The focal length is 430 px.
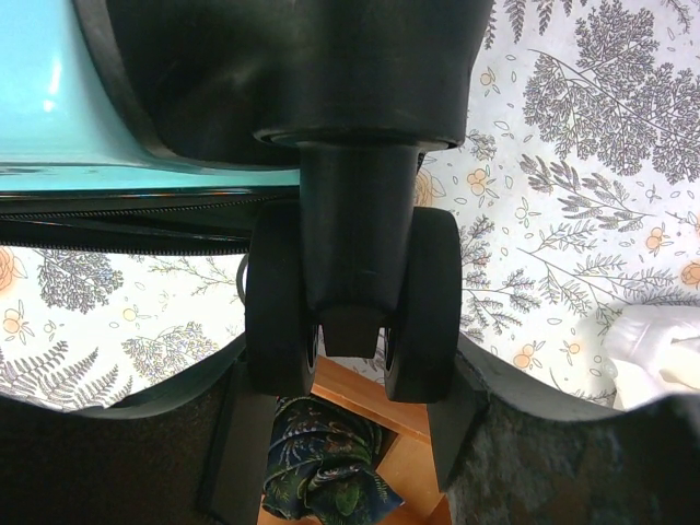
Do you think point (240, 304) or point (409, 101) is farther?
point (240, 304)

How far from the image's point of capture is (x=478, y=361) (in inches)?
3.81

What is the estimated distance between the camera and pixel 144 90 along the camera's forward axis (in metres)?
0.072

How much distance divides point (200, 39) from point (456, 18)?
0.043 meters

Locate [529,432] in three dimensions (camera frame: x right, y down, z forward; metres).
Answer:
(0.023, 0.021, 0.055)

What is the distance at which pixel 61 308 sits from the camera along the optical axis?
0.295m

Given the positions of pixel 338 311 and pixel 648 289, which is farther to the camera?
pixel 648 289

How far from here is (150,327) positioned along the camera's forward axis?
302 millimetres

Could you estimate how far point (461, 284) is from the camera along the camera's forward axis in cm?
10.2

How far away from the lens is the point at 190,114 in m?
0.080

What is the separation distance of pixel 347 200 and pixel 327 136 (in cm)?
1.4

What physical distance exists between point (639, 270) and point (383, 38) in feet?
1.088

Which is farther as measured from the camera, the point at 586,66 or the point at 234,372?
the point at 586,66

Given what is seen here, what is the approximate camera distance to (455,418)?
95mm

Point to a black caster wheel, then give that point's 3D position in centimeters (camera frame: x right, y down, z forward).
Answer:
(350,294), at (-0.1, 0.6, 9.3)

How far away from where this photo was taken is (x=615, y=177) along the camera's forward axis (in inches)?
11.98

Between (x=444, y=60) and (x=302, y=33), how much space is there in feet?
0.079

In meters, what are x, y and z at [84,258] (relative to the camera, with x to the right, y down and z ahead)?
(-0.184, -0.006, 0.289)
